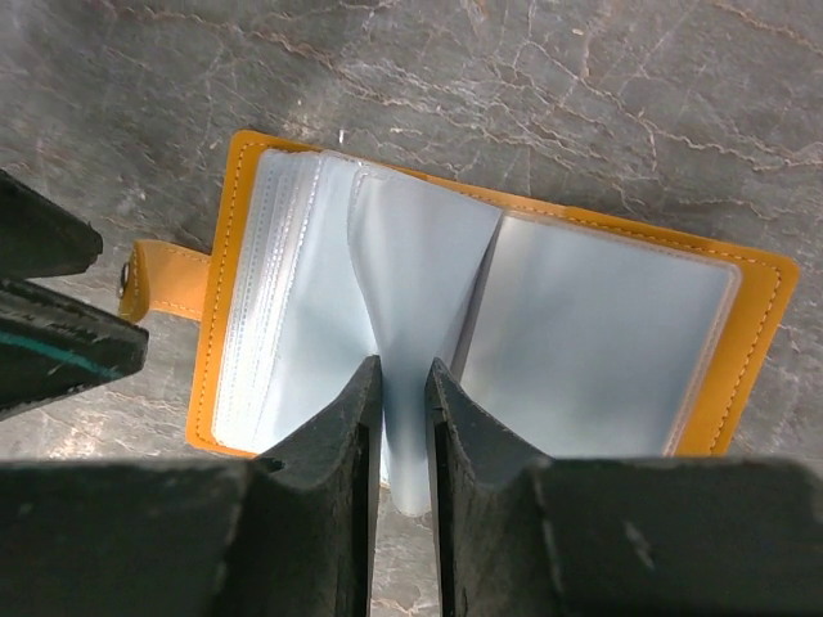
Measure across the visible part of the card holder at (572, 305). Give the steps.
Real size: about 19.6 cm
Edge pixels: (130, 275), (738, 417)
Size in the image = sqrt((738 - 130)^2 + (417 - 275)^2) = 624 px
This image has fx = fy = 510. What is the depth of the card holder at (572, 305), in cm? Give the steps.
Distance from the camera = focal length * real size / size in the image = 510 * 19.6 / 624 = 16.0 cm
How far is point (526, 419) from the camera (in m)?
0.15
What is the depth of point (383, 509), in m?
0.18
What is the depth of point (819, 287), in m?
0.16
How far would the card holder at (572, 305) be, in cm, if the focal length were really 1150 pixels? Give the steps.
Distance from the camera = focal length * real size / size in the image = 1150 * 19.6 / 624 = 36.1 cm
